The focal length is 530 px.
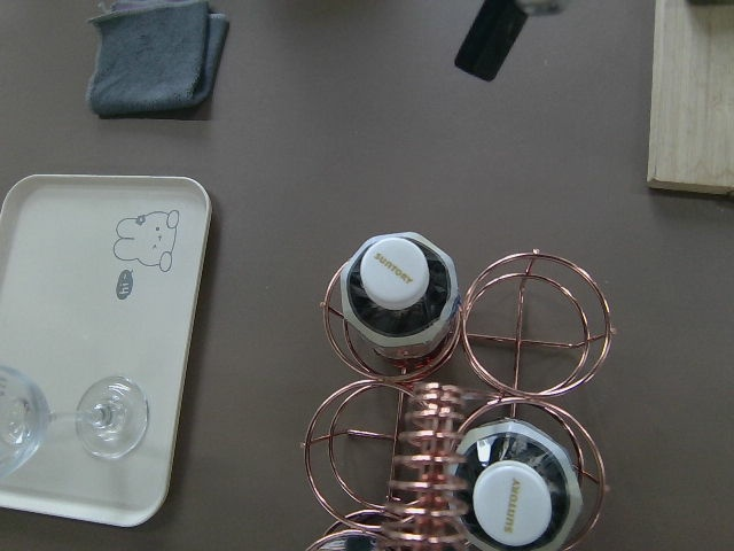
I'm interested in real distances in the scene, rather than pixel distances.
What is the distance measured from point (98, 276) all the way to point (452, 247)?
32.8 cm

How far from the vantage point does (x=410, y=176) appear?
471mm

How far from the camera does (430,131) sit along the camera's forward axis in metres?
0.477

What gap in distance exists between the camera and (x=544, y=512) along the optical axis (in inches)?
8.08

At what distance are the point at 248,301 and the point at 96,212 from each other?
0.182 metres

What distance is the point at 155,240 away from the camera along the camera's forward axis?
0.498 meters

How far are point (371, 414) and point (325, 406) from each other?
0.038m

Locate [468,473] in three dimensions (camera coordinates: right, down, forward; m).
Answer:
(0.047, 0.090, 0.247)

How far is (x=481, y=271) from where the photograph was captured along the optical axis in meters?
0.443

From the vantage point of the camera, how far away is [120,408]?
1.516 ft

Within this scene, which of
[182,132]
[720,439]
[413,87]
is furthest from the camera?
[182,132]

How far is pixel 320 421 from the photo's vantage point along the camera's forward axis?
1.434 feet

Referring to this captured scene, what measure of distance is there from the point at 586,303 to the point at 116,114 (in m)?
0.477

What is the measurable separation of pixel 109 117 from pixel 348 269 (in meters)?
0.407

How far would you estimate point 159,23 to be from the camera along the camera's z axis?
0.542 m

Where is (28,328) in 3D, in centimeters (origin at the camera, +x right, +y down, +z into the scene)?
(-31.8, 4.7, 49.9)

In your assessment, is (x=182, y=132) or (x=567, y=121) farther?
(x=182, y=132)

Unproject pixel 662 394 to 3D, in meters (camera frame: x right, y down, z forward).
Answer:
(0.221, 0.087, 0.399)

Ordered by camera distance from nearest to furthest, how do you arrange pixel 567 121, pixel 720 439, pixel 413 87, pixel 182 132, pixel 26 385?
pixel 26 385 → pixel 720 439 → pixel 567 121 → pixel 413 87 → pixel 182 132

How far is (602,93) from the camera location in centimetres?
45.8

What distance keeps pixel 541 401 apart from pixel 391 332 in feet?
0.631

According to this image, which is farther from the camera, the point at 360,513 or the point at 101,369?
the point at 101,369

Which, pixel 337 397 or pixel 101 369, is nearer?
pixel 337 397
